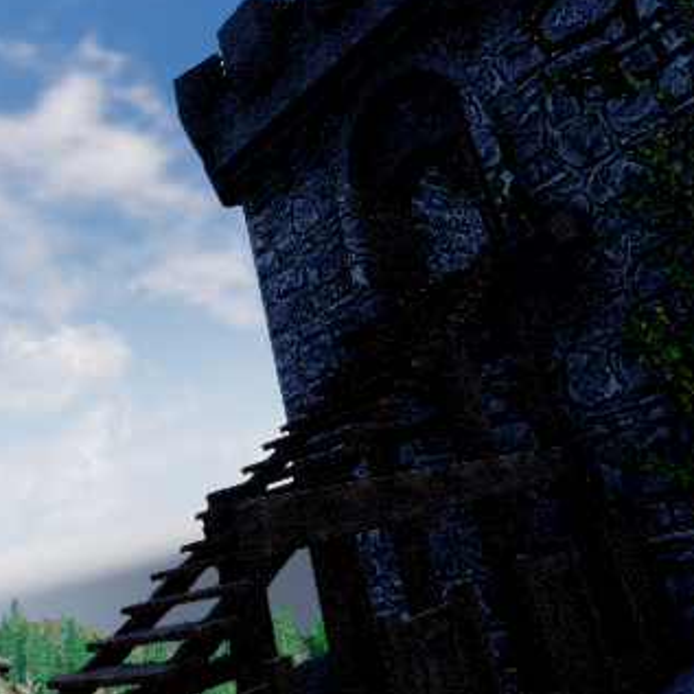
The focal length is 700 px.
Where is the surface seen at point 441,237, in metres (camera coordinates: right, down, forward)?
(2.38, -2.87, 17.51)

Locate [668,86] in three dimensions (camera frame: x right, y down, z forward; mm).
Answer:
(4232, -3459, 8851)

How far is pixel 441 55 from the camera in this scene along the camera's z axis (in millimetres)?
11427

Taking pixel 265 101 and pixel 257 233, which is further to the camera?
pixel 257 233

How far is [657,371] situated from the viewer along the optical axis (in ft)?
30.1

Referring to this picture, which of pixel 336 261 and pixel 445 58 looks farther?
pixel 336 261

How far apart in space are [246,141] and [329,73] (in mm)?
2808

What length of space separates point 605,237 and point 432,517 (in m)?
5.30

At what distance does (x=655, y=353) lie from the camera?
917 centimetres

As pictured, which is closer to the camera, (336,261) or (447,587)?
(447,587)

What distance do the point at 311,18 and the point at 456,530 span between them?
31.3 feet

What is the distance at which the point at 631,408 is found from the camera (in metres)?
9.43

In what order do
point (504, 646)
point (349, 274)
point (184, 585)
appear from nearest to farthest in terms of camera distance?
point (184, 585)
point (504, 646)
point (349, 274)

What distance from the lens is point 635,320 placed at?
30.1 feet

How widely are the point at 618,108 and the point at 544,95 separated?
123cm

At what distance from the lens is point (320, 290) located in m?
13.8

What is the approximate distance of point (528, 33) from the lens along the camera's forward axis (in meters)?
10.3

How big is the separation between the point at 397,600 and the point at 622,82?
353 inches

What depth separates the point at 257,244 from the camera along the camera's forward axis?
15.3m

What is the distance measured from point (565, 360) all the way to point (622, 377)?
845 millimetres

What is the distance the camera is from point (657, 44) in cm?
892

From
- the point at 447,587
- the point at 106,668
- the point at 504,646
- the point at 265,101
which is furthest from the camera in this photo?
the point at 265,101

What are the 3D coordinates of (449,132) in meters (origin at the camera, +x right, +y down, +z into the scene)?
(1.83, -3.87, 12.06)
